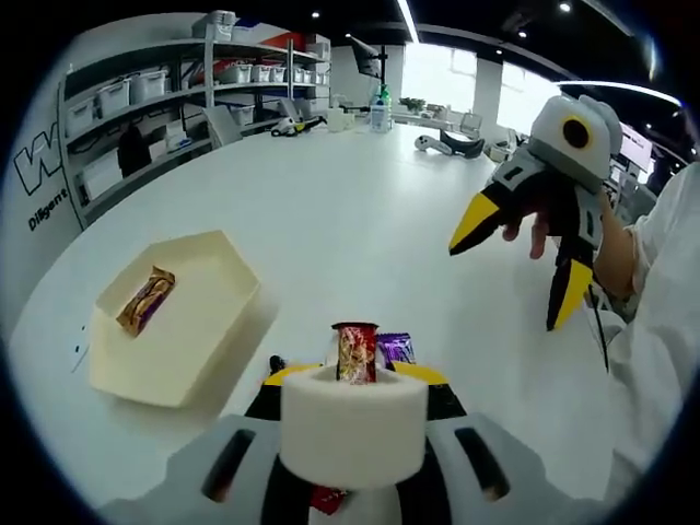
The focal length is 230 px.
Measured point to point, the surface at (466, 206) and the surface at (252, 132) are 116.5 in apart.
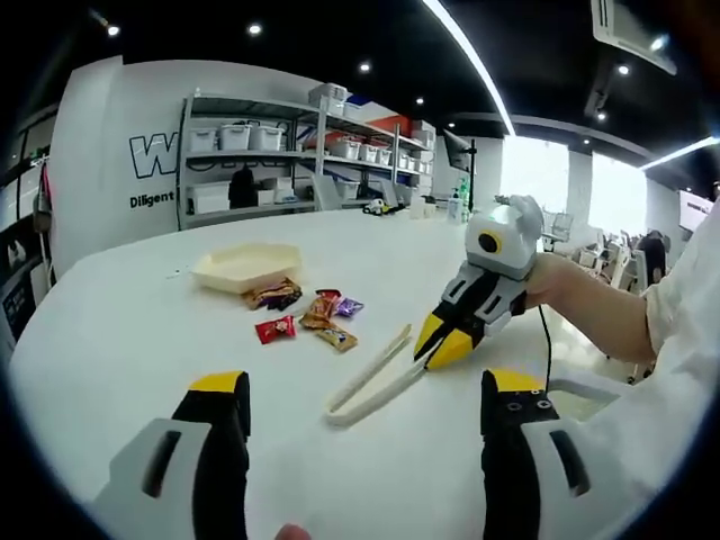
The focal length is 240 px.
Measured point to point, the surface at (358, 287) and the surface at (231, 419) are 12.5 in apart.
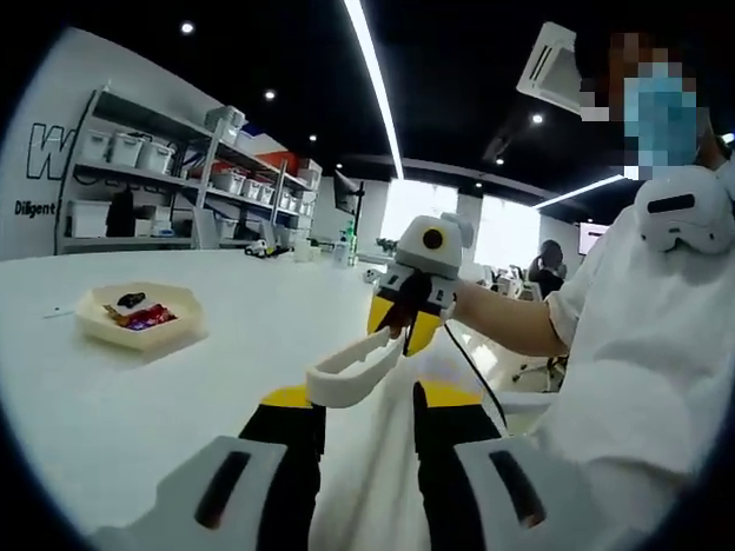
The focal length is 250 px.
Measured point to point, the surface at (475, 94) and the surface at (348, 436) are 132.3 in apart.
